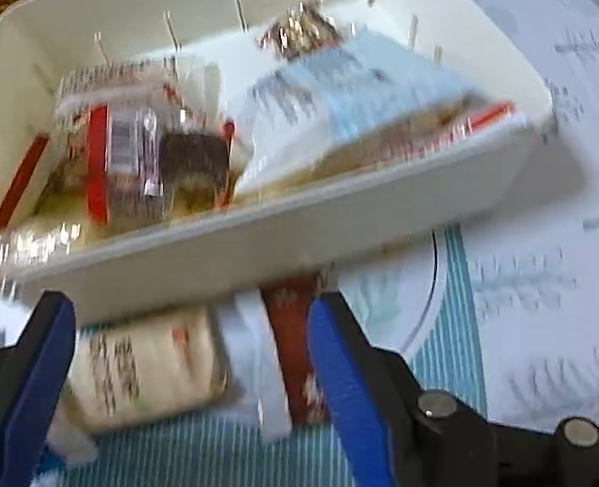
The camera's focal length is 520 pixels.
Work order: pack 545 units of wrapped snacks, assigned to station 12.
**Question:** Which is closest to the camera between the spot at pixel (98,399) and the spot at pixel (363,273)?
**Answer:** spot at pixel (98,399)

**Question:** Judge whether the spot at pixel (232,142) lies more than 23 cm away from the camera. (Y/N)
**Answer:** Y

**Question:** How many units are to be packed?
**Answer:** The work order calls for 545 units.

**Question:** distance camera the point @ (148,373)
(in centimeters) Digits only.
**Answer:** 26.5

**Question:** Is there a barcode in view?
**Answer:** Yes, there is a barcode on one of the wrapped packages.

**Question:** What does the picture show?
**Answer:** A gripper with blue-lined fingers is over a packet on a patterned surface, beside a white bin of wrapped snacks.

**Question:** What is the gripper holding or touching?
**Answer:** A beige and brown wrapped packet is between its open fingers, but it doesn't look clearly gripped.

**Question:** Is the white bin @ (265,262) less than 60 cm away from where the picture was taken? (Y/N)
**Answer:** Y

